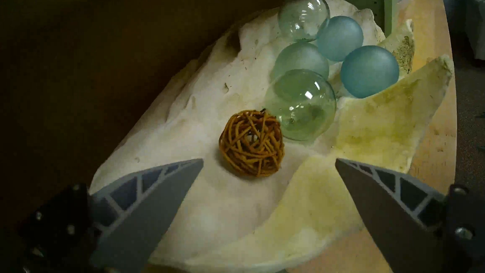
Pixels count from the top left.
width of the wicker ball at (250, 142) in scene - 7.2cm.
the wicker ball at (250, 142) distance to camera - 21.7cm.
